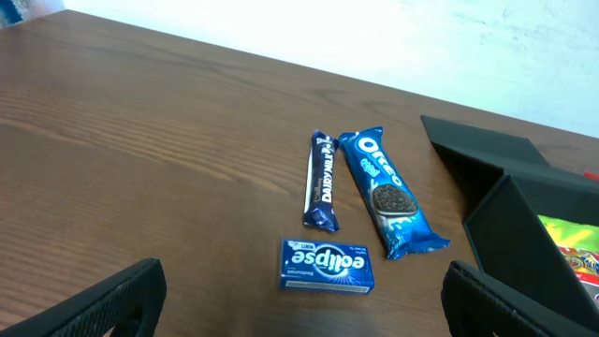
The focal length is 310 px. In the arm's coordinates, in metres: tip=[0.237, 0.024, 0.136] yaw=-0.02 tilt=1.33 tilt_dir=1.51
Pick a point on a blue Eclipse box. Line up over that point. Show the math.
Blue Eclipse box: pixel (328, 267)
Spot straight below the gripper: below the image
Error right in the image ~ 0.047 m
Error up in the image ~ 0.086 m
Image right, in the arm's axes = (cos(yaw), sin(yaw)) = (cos(-0.02), sin(-0.02)) = (1.000, -0.020)
Image up, in the arm's axes = (-sin(yaw), cos(yaw)) = (0.020, 1.000)
Move = error right * image right + error up * image up = 0.047 * (1.000, -0.020) + 0.086 * (0.020, 1.000) = (0.049, 0.085) m
Target = tip + move = (0.237, 0.024) + (0.049, 0.085) = (0.286, 0.109) m
Length of the move = sqrt(0.049**2 + 0.085**2) = 0.098 m
Lined up to begin with (within 0.02 m)? 0.098 >= 0.02, so no
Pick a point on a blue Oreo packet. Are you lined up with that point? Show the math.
Blue Oreo packet: pixel (408, 237)
Spot straight below the gripper: below the image
Error right in the image ~ 0.119 m
Error up in the image ~ 0.116 m
Image right, in the arm's axes = (cos(yaw), sin(yaw)) = (cos(-0.02), sin(-0.02)) = (1.000, -0.020)
Image up, in the arm's axes = (-sin(yaw), cos(yaw)) = (0.020, 1.000)
Move = error right * image right + error up * image up = 0.119 * (1.000, -0.020) + 0.116 * (0.020, 1.000) = (0.121, 0.114) m
Target = tip + move = (0.237, 0.024) + (0.121, 0.114) = (0.358, 0.138) m
Length of the move = sqrt(0.121**2 + 0.114**2) = 0.166 m
Lined up (within 0.02 m)? 0.166 >= 0.02, so no
